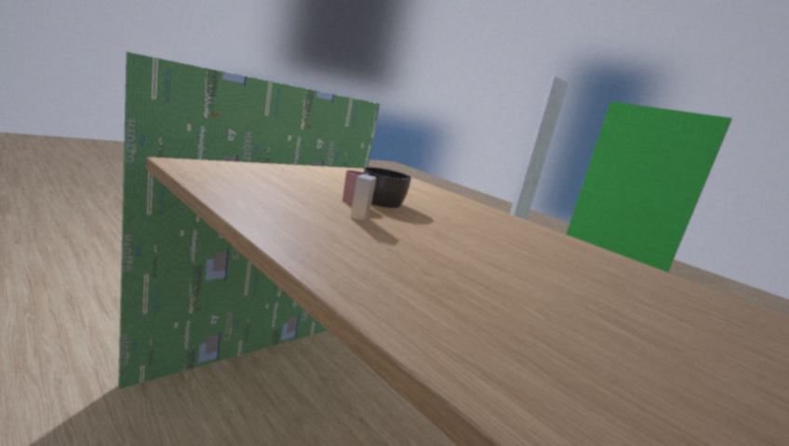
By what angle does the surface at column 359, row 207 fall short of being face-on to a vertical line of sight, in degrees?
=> 90
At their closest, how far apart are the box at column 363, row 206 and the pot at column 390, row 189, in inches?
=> 3.9
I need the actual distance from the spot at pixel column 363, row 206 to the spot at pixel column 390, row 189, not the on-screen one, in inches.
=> 5.6
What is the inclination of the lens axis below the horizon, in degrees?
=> 16
